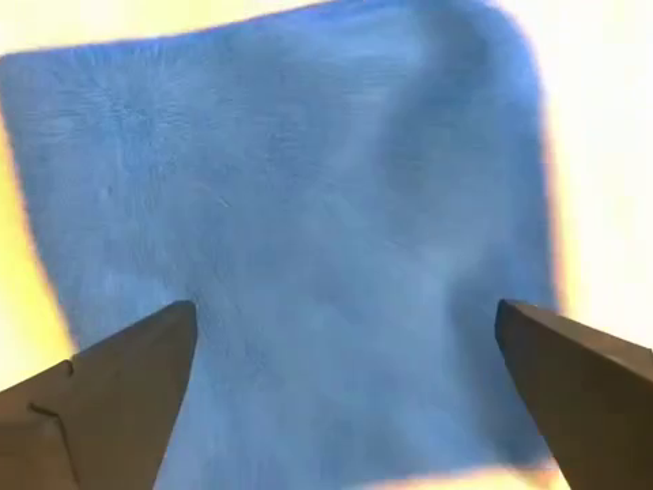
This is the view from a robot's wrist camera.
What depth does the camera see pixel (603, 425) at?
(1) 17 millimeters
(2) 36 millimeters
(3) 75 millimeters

(3)

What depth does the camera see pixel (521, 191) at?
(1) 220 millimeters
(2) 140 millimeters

(2)

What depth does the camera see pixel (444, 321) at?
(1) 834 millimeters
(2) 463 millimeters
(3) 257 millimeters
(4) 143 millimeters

(4)

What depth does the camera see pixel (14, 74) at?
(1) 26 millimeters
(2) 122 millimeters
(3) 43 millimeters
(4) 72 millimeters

(2)

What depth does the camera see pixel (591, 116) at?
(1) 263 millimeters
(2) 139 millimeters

(2)

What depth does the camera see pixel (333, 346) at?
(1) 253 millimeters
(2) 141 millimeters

(2)

